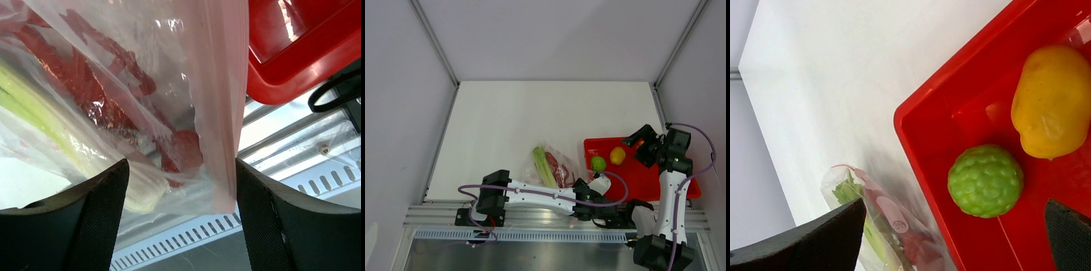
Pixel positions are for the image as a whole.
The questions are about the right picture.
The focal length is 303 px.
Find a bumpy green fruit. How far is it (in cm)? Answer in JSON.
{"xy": [984, 179], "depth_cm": 29.0}
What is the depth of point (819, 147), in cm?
64.5
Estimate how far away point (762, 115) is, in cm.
83.3
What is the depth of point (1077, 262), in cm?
10.8
